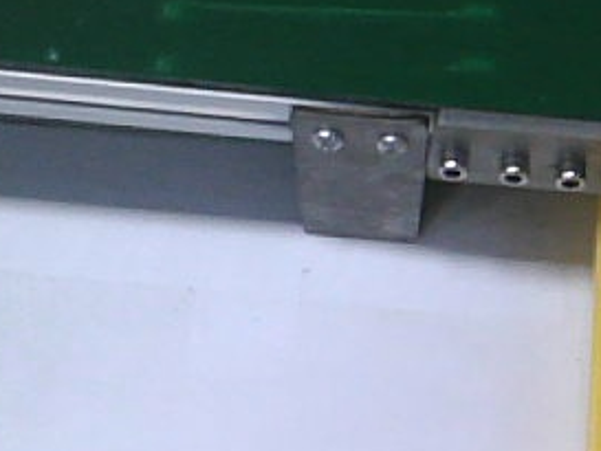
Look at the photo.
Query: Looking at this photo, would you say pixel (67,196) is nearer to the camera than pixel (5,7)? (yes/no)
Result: no
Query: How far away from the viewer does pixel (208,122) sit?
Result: 27.0 centimeters
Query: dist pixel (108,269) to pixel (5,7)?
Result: 8.2 centimeters
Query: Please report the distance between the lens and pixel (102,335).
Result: 31.1 centimeters
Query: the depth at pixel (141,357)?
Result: 30.7 centimeters
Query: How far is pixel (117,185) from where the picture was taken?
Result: 33.0 centimeters
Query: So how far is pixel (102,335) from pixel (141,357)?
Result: 1.3 centimeters
